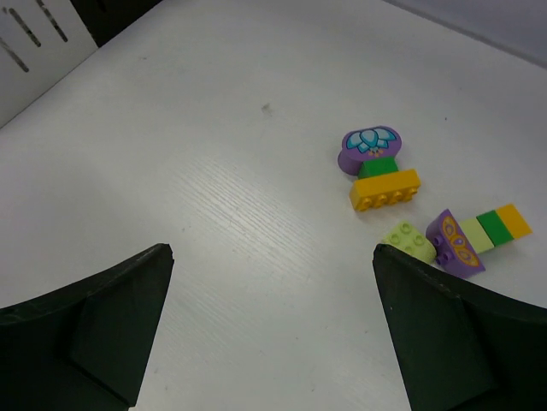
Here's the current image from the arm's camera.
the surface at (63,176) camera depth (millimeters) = 385
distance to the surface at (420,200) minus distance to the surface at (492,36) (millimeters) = -115
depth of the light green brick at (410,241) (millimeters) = 317
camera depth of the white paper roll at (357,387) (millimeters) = Not in the image.
